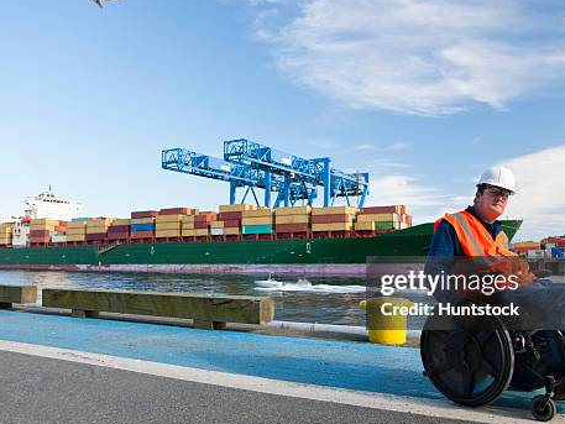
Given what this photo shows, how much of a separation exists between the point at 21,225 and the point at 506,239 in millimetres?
71126

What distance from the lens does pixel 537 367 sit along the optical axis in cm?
346

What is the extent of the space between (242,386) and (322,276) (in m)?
37.5

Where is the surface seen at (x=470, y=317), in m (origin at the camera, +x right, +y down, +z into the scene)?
(1.32, 0.74, 3.58)

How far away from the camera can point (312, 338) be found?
7.29m

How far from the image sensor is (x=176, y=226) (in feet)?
171

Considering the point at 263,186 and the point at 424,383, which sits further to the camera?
the point at 263,186

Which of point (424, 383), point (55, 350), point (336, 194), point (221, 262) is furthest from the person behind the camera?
point (336, 194)

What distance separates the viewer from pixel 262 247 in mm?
45311

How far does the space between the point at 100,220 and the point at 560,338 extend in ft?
195

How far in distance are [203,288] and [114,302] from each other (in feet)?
60.8

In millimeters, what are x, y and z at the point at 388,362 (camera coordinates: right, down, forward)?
(1143, 1620, 5505)

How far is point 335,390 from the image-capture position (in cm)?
439

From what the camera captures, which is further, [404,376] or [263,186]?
[263,186]

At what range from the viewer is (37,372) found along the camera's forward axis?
5.20 meters

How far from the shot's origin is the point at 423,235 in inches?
1531

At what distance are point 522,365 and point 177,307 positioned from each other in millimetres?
6012

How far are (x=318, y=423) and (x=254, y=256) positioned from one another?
42253 mm

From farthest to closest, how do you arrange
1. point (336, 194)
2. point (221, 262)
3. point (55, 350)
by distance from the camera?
point (336, 194) > point (221, 262) > point (55, 350)

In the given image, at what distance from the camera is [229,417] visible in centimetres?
371

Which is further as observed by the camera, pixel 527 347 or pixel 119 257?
pixel 119 257

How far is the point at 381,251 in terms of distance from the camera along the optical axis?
4089 centimetres

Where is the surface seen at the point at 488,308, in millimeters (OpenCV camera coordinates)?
(1422, 664, 3505)
